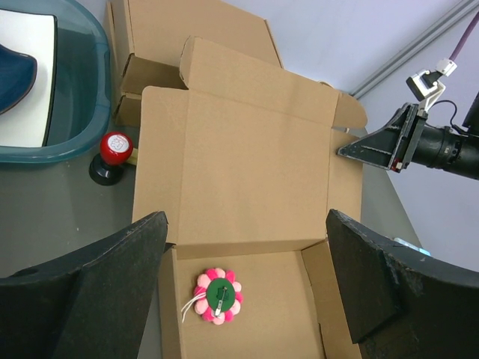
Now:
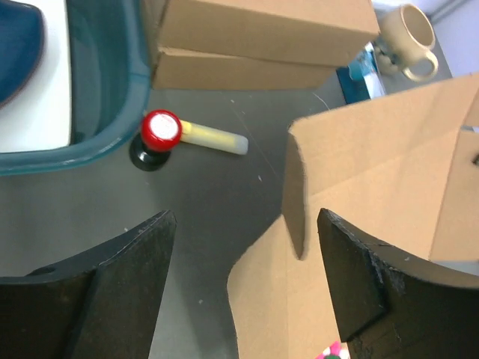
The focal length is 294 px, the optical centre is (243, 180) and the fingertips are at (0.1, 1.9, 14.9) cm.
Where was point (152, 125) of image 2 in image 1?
[109, 141]
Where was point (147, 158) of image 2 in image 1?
[103, 174]
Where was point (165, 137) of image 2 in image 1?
[118, 151]
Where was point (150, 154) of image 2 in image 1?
[106, 169]
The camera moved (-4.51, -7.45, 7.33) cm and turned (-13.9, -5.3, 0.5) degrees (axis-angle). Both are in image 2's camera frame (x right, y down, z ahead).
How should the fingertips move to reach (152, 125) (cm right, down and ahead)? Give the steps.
In image 1: (109, 141)
Lens distortion: small
Corrected for the turn = (109, 141) rotated by (13.9, 5.3, -0.5) degrees = (133, 69)
Shift in y = 69 - 125 = -56 px
Pixels from centre = 69 - 180 = -111 px
Depth = (focal length * move down - pixels from centre * move ahead) / shift = (294 * (-7.45) - (-111) * 7.33) / (-56) = (-2190.3 - (-813.63)) / (-56) = -1376.67 / (-56) = 24.6 cm
Right of the camera = (x - centre x) * depth / focal length = (152 - 243) * 24.6 / 294 = -7.6 cm
Down from the camera = (y - centre y) * depth / focal length = (125 - 180) * 24.6 / 294 = -4.6 cm
From the fingertips = (right, down, depth) - fingertips = (-7.6, -4.6, 24.6) - (0.1, 1.9, 14.9) = (-7.7, -6.5, 9.7) cm
Would the fingertips close on that exact spot? no
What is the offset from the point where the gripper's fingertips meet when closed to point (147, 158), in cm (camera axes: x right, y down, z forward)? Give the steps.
In image 1: (103, 174)
Lens distortion: small
Corrected for the turn = (103, 174) rotated by (13.9, 5.3, -0.5) degrees = (131, 104)
Shift in y = 104 - 158 = -54 px
Pixels from centre = 104 - 180 = -76 px
Depth = (focal length * move down - pixels from centre * move ahead) / shift = (294 * (-7.45) - (-76) * 7.33) / (-54) = (-2190.3 - (-557.08)) / (-54) = -1633.22 / (-54) = 30.2 cm
Right of the camera ~ -10.0 cm
Down from the camera ~ -2.2 cm
From the fingertips = (right, down, depth) - fingertips = (-10.0, -2.2, 30.2) - (0.1, 1.9, 14.9) = (-10.1, -4.1, 15.3) cm
Would the fingertips close on that exact spot? no
